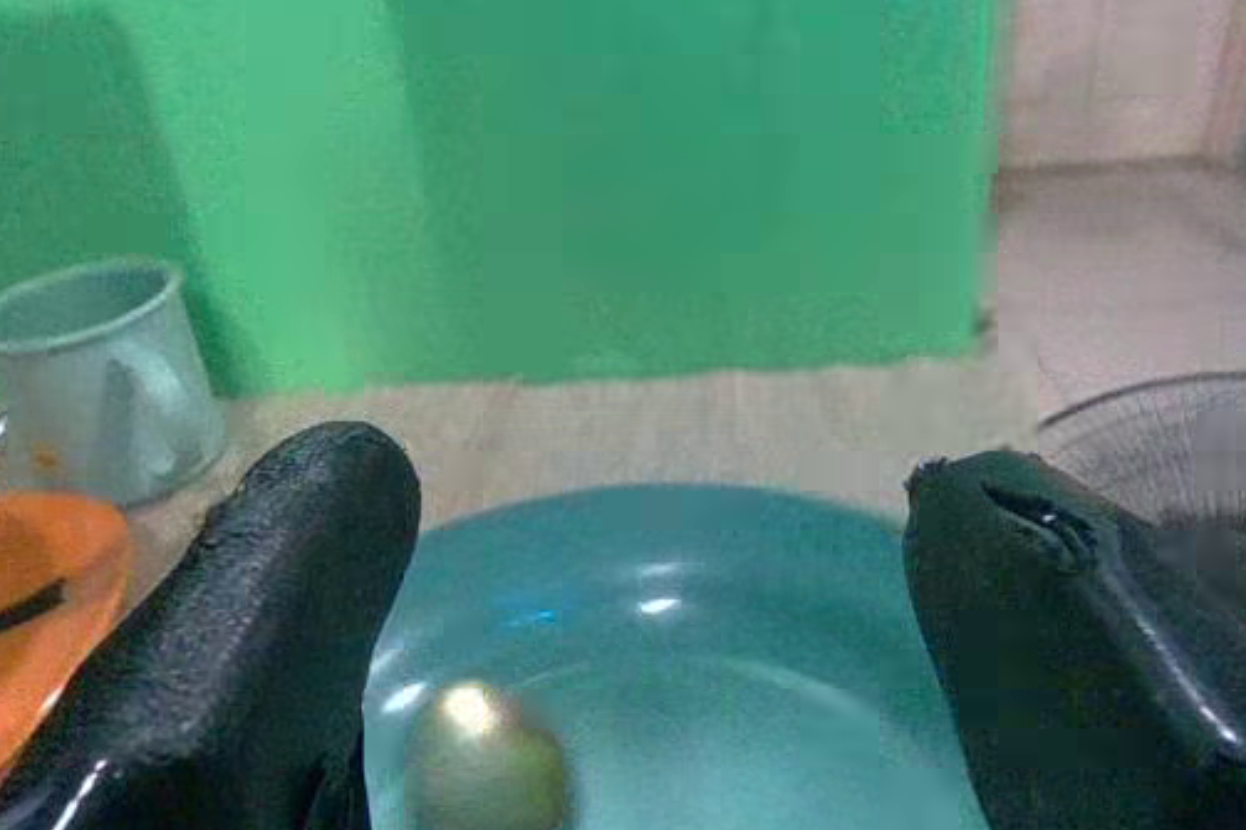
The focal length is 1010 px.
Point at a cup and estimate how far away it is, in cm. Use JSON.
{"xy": [112, 417], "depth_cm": 37.9}
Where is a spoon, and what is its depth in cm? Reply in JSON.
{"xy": [489, 769], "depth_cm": 24.2}
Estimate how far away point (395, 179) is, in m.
0.42
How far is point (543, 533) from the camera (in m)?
0.31
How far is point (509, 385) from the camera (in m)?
0.45
